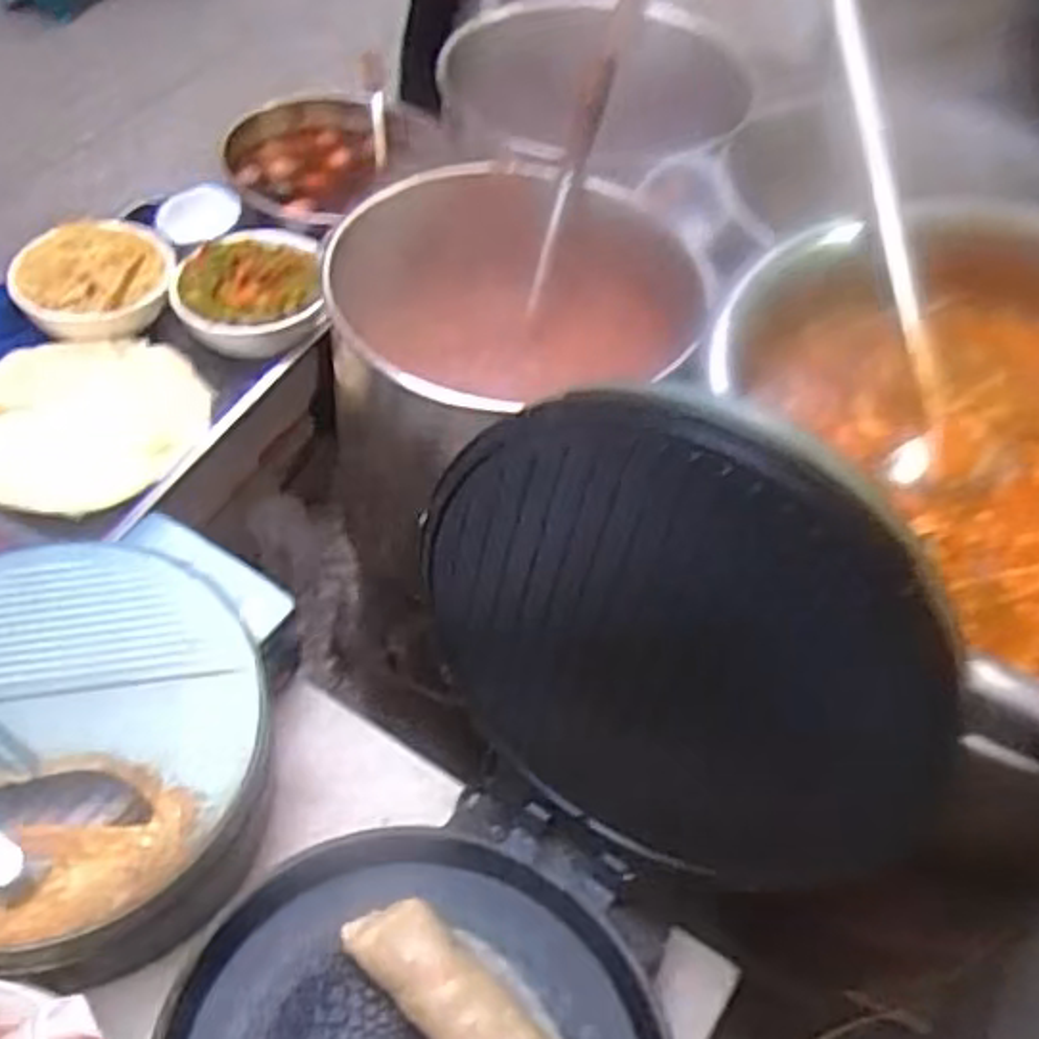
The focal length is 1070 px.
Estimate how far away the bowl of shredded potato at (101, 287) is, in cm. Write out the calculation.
Edge pixels: (4, 280), (170, 280)
Real size ≈ 20.6 cm
Size in the image = 170 − 4 = 166 px
Depth = focal length × real size / size in the image = 1070 × 20.6 / 166 = 132.8 cm
